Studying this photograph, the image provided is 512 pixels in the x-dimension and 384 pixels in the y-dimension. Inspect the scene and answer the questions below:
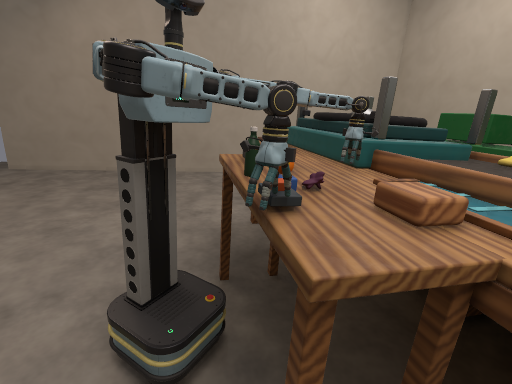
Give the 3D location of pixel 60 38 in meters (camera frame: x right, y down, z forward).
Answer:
(-2.822, -2.215, 3.840)

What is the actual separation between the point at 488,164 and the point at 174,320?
6.017 ft

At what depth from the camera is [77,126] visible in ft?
13.82

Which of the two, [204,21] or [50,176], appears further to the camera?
[204,21]

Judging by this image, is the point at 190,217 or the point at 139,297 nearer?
the point at 139,297

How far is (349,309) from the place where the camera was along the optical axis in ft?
5.30

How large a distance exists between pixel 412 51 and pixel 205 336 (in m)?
5.87

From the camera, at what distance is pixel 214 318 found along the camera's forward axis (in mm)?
1180

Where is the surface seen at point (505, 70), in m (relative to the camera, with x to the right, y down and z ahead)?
(3.283, -1.599, 3.501)

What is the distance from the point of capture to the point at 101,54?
59.4 cm

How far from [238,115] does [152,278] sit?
3.99 meters

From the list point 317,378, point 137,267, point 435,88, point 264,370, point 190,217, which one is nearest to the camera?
point 317,378

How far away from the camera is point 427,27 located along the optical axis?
182.01 inches

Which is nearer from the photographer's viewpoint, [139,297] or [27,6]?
[139,297]

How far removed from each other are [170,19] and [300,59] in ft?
14.51

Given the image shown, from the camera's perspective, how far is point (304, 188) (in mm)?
979

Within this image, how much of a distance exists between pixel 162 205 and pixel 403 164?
1.10m

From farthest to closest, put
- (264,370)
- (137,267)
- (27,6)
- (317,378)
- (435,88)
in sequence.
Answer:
(435,88)
(27,6)
(264,370)
(137,267)
(317,378)

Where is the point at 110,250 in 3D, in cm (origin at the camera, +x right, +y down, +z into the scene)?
(-113.5, 45.6, 207.6)

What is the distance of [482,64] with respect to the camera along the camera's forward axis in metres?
3.77

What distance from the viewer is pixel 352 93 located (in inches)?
203.80

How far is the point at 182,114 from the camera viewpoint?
35.56 inches

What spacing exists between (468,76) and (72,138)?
6156 mm
